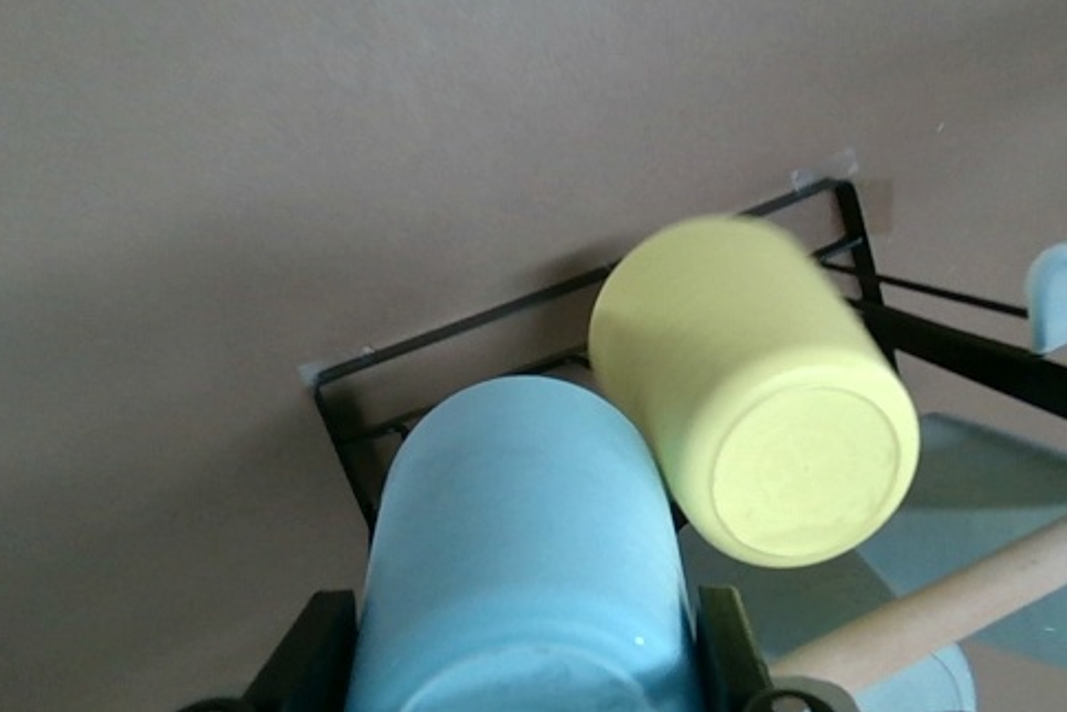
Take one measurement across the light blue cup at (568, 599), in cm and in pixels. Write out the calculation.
Physical span ≈ 5.3 cm
Opposite edges: (367, 599), (684, 599)
Span in the image = 684 - 367 = 317 px
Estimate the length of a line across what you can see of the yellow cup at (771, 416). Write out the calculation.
Physical span ≈ 10.1 cm
Opposite edges: (653, 238), (856, 543)
Span in the image = √((856 - 653)² + (543 - 238)²) = 366 px
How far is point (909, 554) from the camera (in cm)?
25.8
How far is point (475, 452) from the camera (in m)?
0.171
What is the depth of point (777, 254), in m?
0.243
